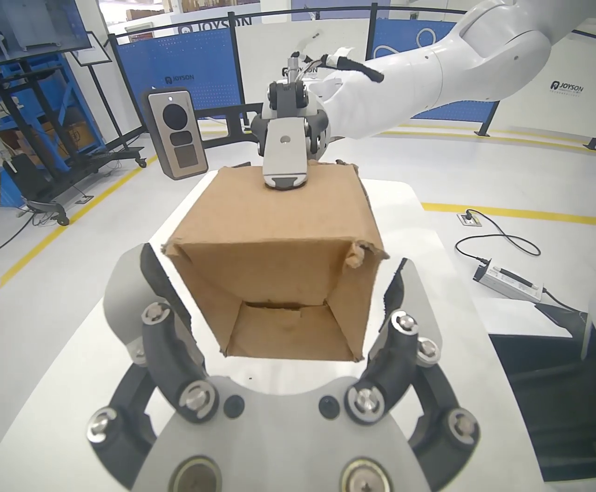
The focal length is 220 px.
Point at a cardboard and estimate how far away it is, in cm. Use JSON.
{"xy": [278, 270], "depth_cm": 8.4}
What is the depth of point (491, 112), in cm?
232.7
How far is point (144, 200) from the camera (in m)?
1.750
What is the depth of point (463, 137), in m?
2.416
